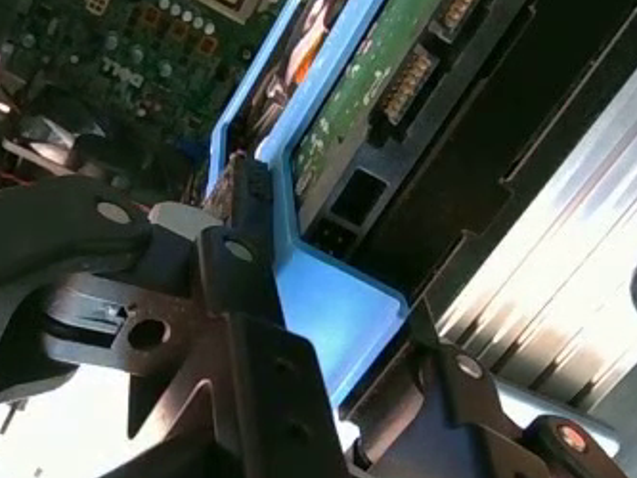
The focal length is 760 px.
[INFO] the spot at pixel (x=339, y=176) depth estimate: 5.3in
[INFO] the spot at pixel (x=329, y=163) depth estimate: 5.6in
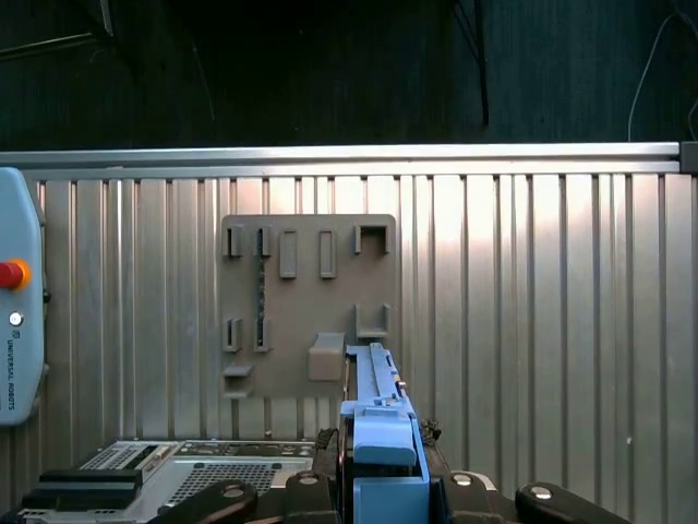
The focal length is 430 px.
[INFO] the spot at pixel (x=540, y=257) depth estimate: 20.4in
[INFO] the spot at pixel (x=149, y=107) depth estimate: 54.2in
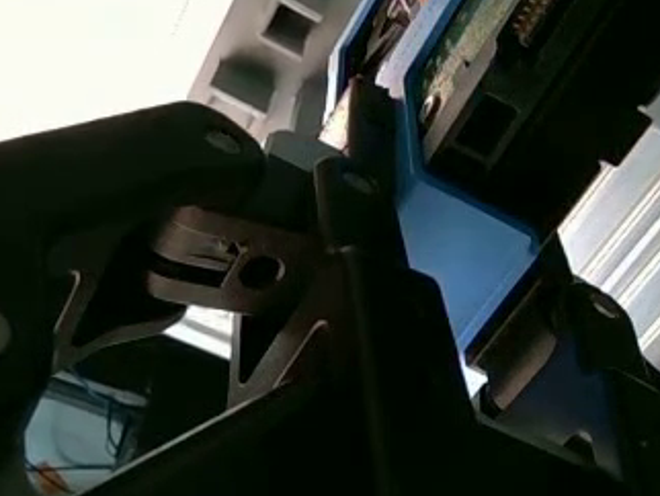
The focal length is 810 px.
[INFO] the spot at pixel (x=99, y=175) depth estimate: 3.7in
[INFO] the spot at pixel (x=230, y=296) depth estimate: 4.3in
